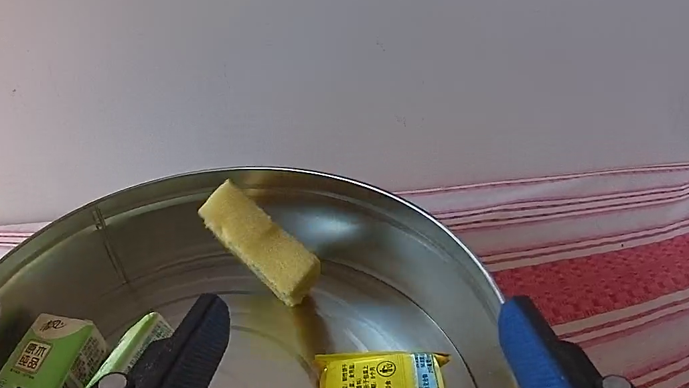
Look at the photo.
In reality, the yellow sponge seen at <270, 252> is 2.5 centimeters wide.
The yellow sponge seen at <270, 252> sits 19.7 centimeters from the camera.
